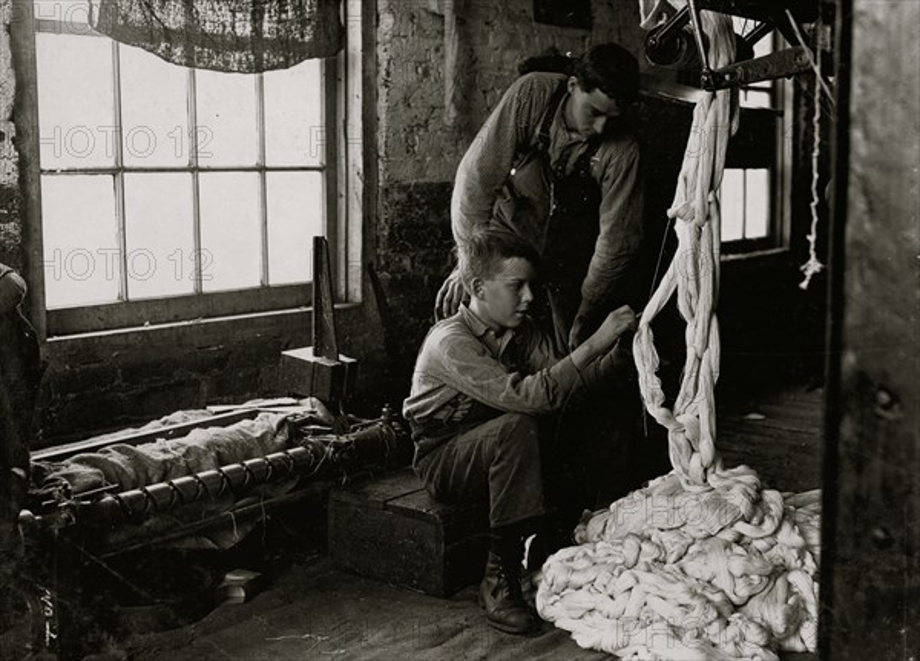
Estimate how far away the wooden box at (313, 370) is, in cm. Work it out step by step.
Endpoints: (279, 367), (356, 380)
Actual size ≈ 30.1 cm
Apparent size = √((356 − 279)² + (380 − 367)²) = 78 px
Focal length ≈ 1030 px
Distance = focal length × actual size / apparent size = 1030 × 30.1 / 78 = 397.5 cm
